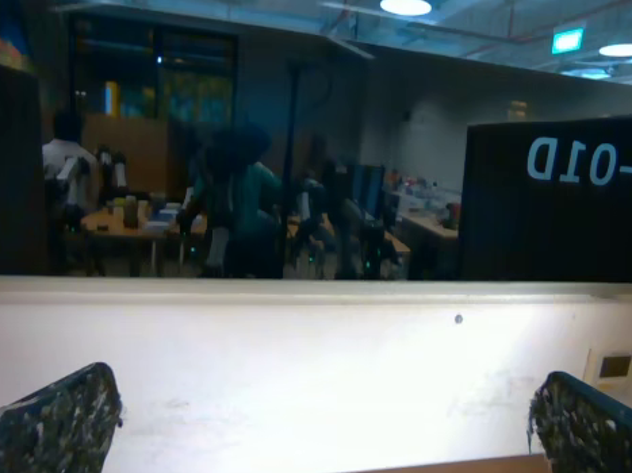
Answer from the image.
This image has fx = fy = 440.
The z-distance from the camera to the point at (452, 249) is 87.0 centimeters.
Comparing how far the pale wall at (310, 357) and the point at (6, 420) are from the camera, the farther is the pale wall at (310, 357).
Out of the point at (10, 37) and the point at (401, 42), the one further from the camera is the point at (401, 42).
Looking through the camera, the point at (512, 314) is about 88.1 centimeters away.
